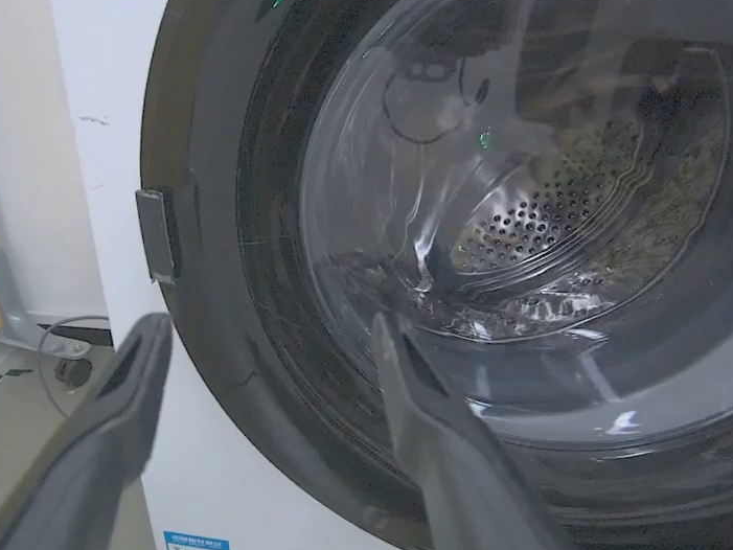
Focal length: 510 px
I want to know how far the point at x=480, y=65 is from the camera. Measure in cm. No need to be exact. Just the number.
32
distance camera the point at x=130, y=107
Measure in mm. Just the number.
307
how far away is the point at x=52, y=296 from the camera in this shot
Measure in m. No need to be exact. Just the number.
0.98
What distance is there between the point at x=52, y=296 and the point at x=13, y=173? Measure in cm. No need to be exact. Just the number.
26
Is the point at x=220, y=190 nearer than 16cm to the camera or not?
No.
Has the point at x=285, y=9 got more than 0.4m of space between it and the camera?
No.
